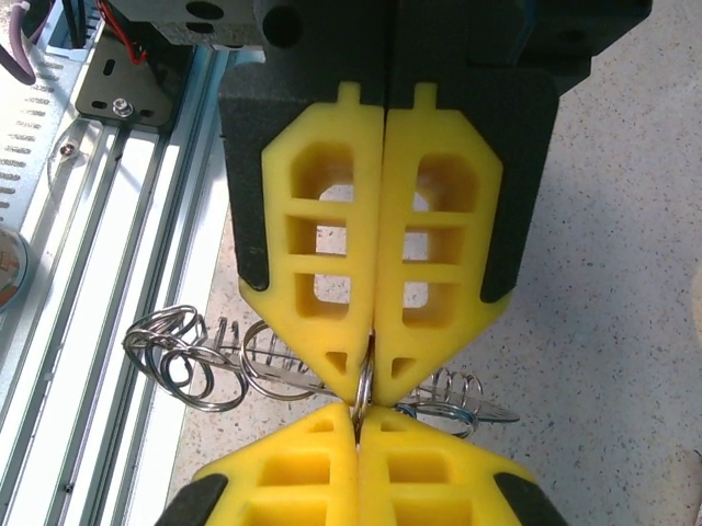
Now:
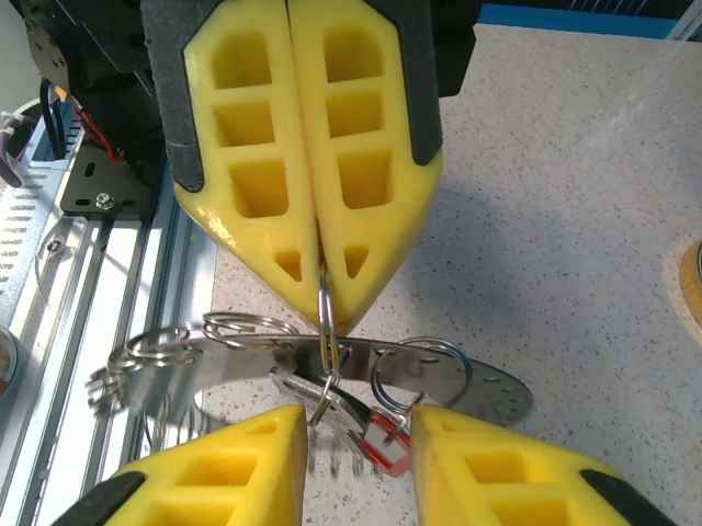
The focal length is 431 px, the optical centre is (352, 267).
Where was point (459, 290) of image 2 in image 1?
hidden
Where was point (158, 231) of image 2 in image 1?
[175, 149]
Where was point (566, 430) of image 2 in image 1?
[548, 420]
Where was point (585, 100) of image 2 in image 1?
[671, 62]
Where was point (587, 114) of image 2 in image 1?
[668, 80]
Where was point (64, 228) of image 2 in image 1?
[78, 131]
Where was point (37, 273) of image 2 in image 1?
[49, 177]
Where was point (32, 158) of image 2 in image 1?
[48, 42]
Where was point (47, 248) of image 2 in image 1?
[60, 151]
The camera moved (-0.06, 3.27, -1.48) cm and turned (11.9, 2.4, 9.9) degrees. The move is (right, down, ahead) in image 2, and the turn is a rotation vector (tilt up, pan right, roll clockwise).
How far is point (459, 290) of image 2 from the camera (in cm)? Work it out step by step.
In image 1: hidden, so can't triangulate
Depth ≈ 35.2 cm
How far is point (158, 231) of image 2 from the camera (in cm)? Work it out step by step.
In image 1: (175, 149)
Lens distortion: small
Without the rotation = (175, 149) rotated by (-11.9, -2.4, -9.9) degrees = (149, 273)
Parallax in y = 273 - 231 = 42 px
Pixels from centre = 273 - 267 = 6 px
Depth = (focal length × move down - pixels from centre × move ahead) / parallax = (431 × 3.27 - 6 × (-1.48)) / 42 = (1409.37 - (-8.88)) / 42 = 1418.25 / 42 = 33.8 cm
